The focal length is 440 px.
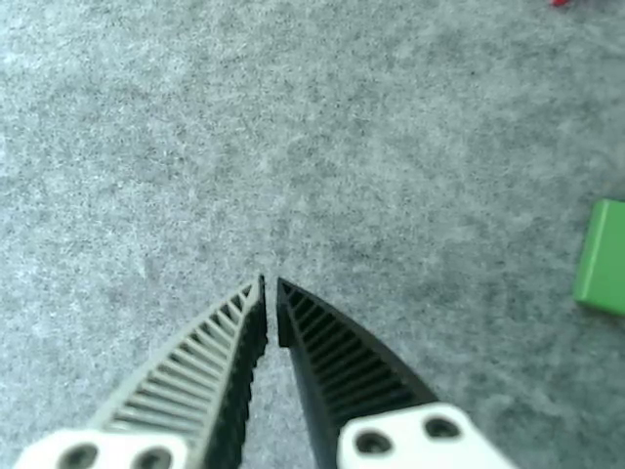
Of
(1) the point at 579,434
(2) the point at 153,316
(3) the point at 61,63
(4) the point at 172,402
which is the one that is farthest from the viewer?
(3) the point at 61,63

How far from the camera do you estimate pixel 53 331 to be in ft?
0.536

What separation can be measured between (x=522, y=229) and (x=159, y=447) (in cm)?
12.5

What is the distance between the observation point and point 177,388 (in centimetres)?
9.0

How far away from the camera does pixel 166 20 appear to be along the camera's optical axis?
175mm

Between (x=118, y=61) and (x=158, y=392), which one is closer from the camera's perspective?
(x=158, y=392)

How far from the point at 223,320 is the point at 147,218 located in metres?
0.072

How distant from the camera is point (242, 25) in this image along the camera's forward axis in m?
0.170

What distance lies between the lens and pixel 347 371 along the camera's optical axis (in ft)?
0.309

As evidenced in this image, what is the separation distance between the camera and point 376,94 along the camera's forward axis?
0.159 metres

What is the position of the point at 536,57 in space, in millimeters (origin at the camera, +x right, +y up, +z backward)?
(78, 62, -153)

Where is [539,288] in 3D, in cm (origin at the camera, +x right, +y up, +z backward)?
(7.3, -1.7, -14.2)

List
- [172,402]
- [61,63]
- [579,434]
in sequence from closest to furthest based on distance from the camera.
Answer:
[172,402] < [579,434] < [61,63]

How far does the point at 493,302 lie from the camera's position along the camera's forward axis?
0.143m

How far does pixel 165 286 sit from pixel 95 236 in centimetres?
3.5

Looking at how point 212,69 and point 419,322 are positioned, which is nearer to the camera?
point 419,322

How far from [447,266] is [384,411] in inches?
2.92

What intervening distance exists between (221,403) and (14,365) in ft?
0.403

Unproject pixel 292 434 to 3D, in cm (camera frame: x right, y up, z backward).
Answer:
(-0.6, -6.5, -14.6)

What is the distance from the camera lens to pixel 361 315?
5.84 inches

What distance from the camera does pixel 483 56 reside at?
0.156 metres

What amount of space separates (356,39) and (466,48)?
3.9 cm

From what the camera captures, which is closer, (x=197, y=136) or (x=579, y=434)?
(x=579, y=434)
